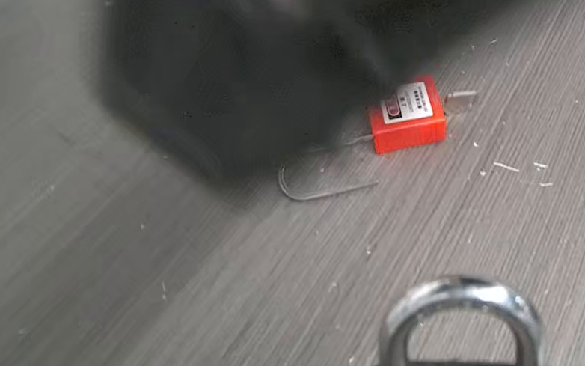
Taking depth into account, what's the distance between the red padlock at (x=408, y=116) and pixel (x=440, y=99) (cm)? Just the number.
4
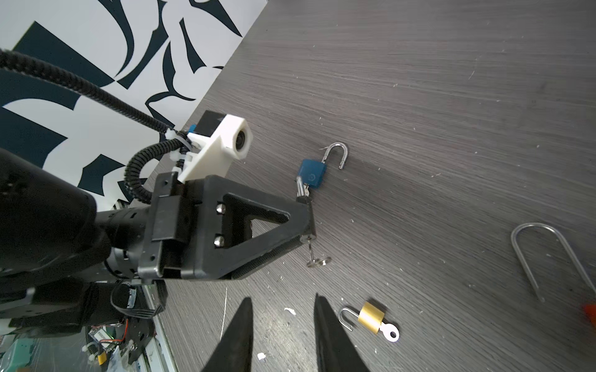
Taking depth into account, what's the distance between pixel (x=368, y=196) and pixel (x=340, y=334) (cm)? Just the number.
21
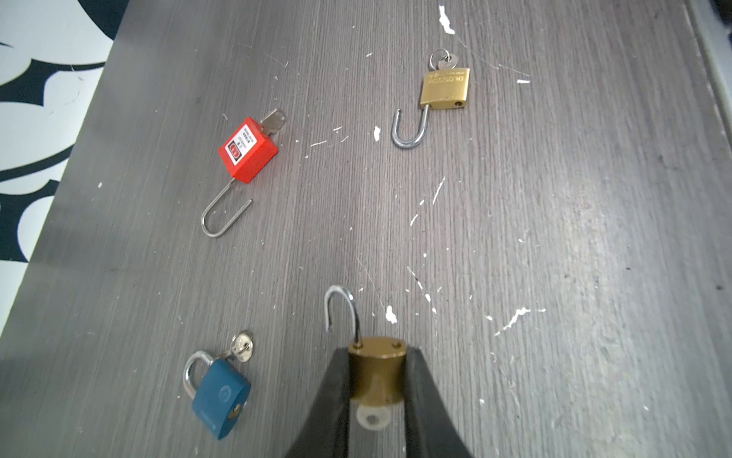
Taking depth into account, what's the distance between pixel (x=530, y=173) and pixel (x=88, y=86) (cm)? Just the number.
69
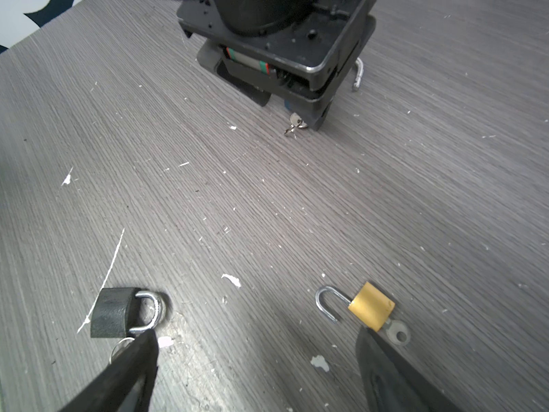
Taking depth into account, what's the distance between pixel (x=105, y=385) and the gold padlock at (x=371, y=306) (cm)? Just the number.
13
